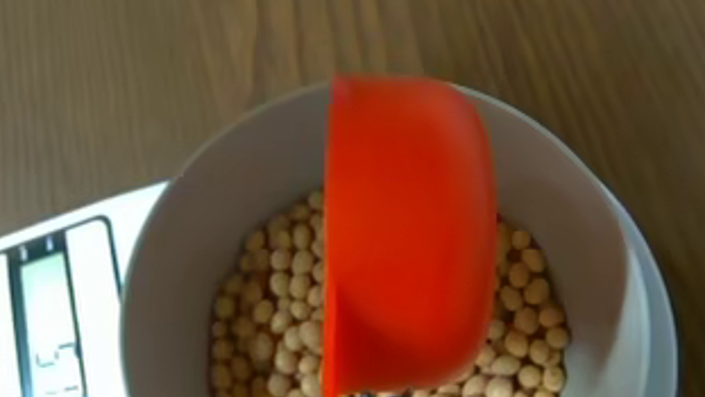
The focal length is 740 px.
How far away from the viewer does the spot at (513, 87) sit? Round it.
0.28 meters.
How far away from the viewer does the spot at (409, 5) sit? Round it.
0.29 meters.
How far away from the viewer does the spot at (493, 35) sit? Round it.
0.29 meters.
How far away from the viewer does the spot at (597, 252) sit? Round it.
0.18 meters.
